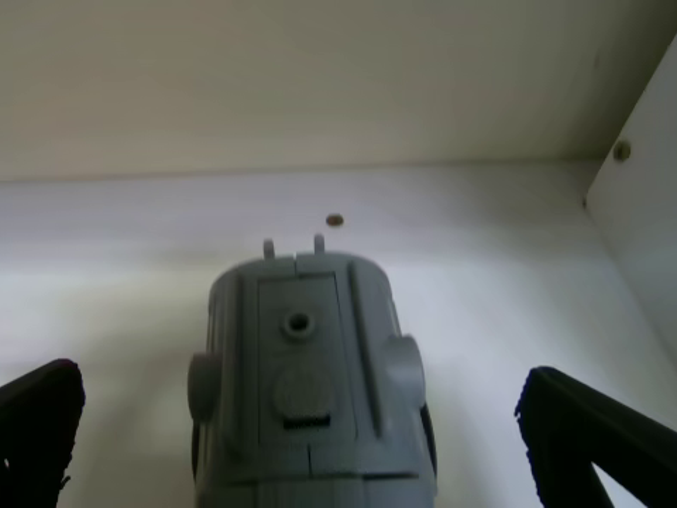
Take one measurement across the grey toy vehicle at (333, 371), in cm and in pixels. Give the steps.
True span ≈ 4.3 cm
Endpoints: (189, 375), (421, 370)
Apparent span = sqrt((421 - 189)^2 + (375 - 370)^2) = 232 px
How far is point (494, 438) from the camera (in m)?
0.135
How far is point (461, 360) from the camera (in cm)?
15.2
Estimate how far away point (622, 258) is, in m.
0.170
